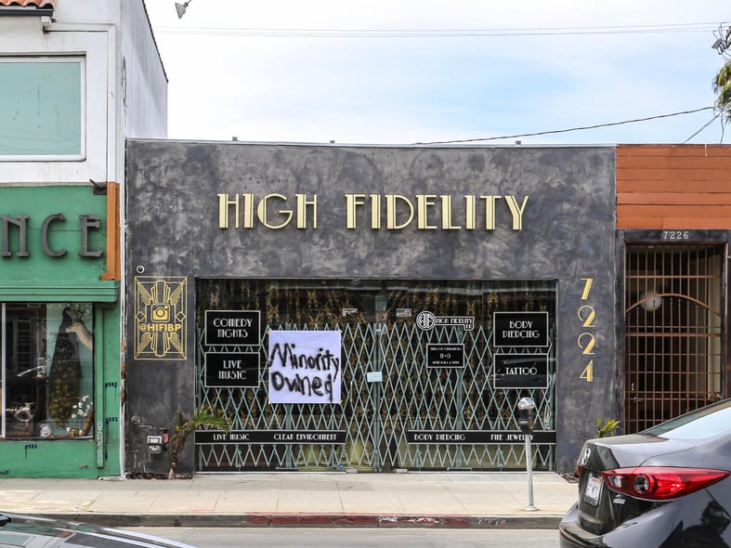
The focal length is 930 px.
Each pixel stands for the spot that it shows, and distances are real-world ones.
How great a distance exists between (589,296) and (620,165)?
1923 millimetres

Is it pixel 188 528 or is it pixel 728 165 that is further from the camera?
pixel 728 165

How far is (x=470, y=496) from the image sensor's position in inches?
461

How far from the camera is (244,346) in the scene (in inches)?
519

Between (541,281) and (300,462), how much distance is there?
169 inches

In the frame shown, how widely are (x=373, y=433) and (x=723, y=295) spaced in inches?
212

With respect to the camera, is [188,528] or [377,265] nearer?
[188,528]

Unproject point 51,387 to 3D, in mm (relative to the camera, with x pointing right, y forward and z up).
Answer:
(-4300, 12839, -1558)

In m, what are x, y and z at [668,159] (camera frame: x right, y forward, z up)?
(4.32, 13.30, 1.64)

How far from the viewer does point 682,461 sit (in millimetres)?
5083

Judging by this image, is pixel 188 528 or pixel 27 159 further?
pixel 27 159

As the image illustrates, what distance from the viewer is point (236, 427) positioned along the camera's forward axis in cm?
1314

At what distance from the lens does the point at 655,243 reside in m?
13.4

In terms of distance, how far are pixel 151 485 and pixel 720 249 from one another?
8.62 meters

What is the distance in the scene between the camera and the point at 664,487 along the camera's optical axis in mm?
4983

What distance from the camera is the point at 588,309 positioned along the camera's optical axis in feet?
43.5

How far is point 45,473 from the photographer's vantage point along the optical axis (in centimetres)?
1263

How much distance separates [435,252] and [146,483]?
505cm

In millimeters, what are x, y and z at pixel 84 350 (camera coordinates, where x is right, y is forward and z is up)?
(-3859, 12850, -1051)

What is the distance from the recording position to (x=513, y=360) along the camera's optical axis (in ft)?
43.9

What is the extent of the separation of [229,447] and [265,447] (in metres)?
0.49
